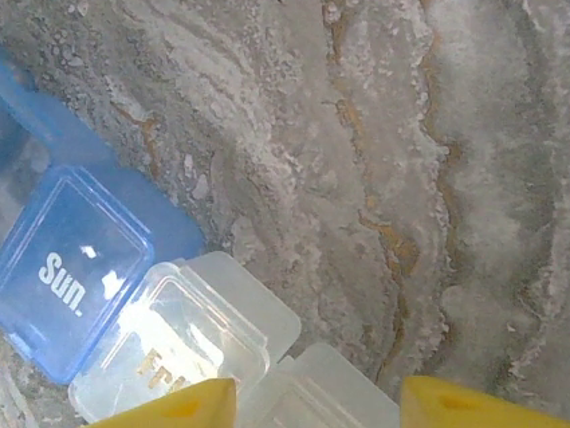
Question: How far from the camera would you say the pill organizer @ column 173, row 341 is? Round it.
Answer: 0.10 m.

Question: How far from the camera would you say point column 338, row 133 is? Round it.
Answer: 0.11 m.

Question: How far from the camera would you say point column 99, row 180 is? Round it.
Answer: 0.10 m.

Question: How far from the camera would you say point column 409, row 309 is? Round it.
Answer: 0.10 m.

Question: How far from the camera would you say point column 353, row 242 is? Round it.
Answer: 0.11 m.

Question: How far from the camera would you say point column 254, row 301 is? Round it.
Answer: 0.10 m.

